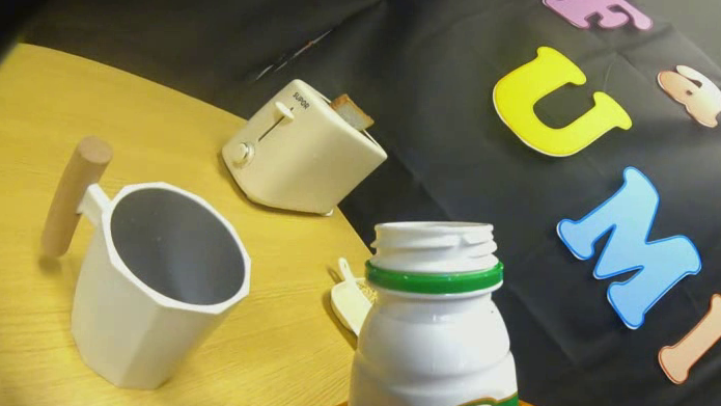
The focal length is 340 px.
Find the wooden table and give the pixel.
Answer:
(25, 349)

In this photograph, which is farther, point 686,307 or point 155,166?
point 686,307

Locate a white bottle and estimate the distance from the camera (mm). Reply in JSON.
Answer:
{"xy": [433, 380], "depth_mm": 72}

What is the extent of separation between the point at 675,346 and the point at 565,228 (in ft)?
1.53

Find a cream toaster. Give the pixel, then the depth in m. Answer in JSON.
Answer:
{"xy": [303, 146], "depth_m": 0.393}

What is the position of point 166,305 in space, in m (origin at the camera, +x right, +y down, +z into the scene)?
(-0.065, 0.033, 0.093)

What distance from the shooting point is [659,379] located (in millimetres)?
471

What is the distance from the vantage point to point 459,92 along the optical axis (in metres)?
0.75

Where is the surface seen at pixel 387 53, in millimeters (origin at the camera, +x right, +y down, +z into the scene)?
(46, -457, 822)

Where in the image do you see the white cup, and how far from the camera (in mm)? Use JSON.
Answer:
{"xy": [160, 281], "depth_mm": 161}

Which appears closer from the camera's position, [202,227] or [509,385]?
[509,385]

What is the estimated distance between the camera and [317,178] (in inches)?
17.66

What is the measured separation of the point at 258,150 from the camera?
1.323 ft

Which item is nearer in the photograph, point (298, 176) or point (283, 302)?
point (283, 302)

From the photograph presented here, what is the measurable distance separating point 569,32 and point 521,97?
12.37 inches

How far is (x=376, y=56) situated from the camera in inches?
32.68

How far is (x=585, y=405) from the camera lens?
20.73 inches

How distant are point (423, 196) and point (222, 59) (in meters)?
0.61

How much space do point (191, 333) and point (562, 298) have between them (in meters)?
0.72

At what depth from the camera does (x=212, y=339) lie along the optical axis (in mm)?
197

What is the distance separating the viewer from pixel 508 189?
0.68 m
